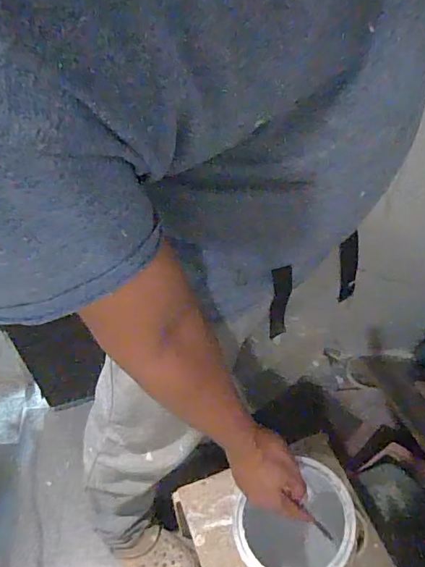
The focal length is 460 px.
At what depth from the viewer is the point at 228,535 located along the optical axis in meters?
0.799

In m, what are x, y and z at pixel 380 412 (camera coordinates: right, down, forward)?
(0.471, 0.362, 1.253)

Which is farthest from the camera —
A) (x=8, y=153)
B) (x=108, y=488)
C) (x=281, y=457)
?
(x=108, y=488)

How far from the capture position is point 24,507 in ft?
3.794

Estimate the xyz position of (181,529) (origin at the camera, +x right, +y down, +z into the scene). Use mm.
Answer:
(-67, 548, 1022)

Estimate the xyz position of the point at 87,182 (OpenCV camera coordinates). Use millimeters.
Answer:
(-58, -47, 223)

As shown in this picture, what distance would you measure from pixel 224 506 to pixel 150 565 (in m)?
0.303

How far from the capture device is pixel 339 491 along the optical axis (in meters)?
0.615

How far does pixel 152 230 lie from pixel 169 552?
38.01 inches

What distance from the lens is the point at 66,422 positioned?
1.295 meters

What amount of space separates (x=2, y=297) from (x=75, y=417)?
1.140 meters

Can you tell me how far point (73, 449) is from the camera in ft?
4.118

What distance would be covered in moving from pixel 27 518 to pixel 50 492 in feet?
0.242

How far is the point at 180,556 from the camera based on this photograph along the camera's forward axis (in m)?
1.022

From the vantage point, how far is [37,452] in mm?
1245

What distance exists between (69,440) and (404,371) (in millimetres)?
946

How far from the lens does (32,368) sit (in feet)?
3.657

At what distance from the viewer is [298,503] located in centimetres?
58.0

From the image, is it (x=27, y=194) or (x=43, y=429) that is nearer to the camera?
(x=27, y=194)

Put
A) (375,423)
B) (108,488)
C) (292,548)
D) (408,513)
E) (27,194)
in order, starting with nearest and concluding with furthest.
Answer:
(27,194) < (292,548) < (108,488) < (408,513) < (375,423)

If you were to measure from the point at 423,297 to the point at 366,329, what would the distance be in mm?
193

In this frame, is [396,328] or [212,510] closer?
[212,510]

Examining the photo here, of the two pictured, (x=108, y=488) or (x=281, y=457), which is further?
(x=108, y=488)
